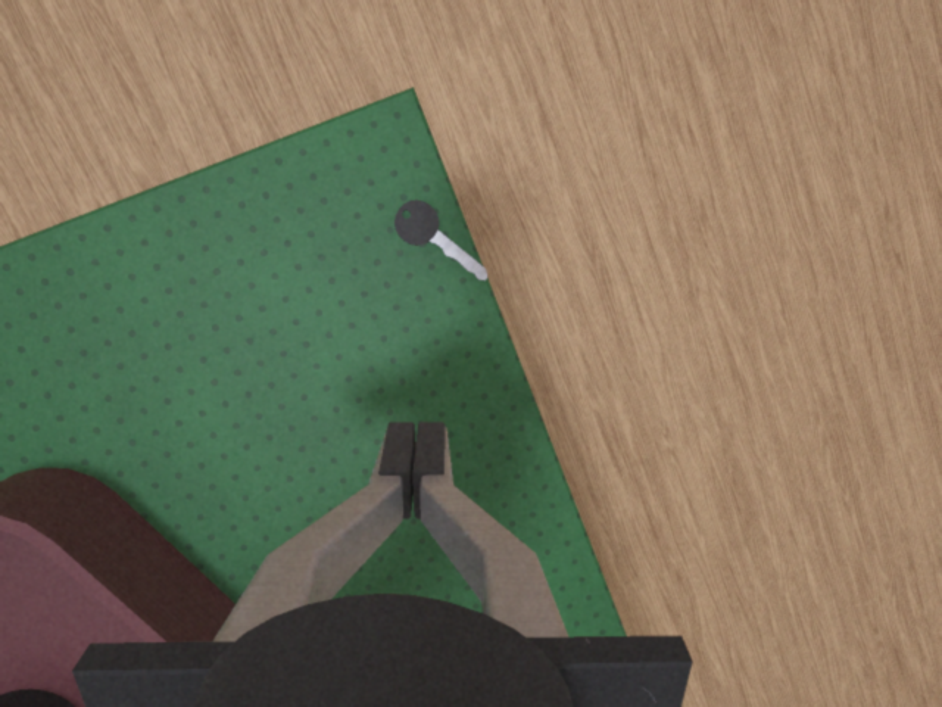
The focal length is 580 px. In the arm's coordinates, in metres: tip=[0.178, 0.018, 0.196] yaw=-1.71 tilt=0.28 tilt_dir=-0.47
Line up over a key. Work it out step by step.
Key: pixel (429, 231)
Where the gripper would land: (408, 373)
Gap right in the picture: about 0.010 m
Gap up in the picture: about 0.068 m
Picture right, in the arm's axes = (cos(yaw), sin(yaw)) = (cos(-1.71), sin(-1.71)) = (-0.139, -0.990)
Picture up, in the arm's axes = (-sin(yaw), cos(yaw)) = (0.990, -0.139)
Move = gap right * picture right + gap up * picture up = 0.010 * (-0.139, -0.990) + 0.068 * (0.990, -0.139) = (0.066, -0.019) m
Target = tip + move = (0.178, 0.018) + (0.066, -0.019) = (0.244, -0.001) m
Length of the move = sqrt(0.066^2 + (-0.019)^2) = 0.069 m
Already lined up (within 0.02 m)? 0.069 >= 0.02, so no
